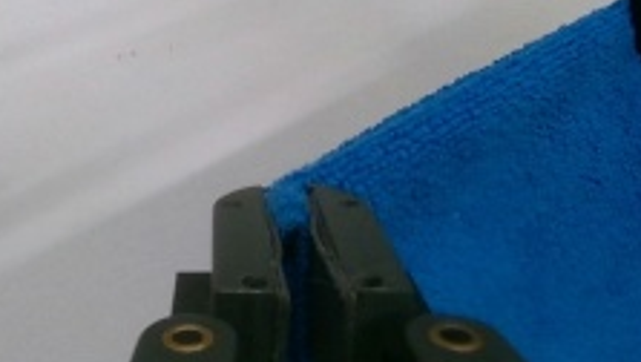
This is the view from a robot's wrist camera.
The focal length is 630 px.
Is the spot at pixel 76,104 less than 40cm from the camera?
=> Yes
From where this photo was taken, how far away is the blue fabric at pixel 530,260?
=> 16.2cm
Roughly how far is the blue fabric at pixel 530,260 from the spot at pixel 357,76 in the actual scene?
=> 11.9cm
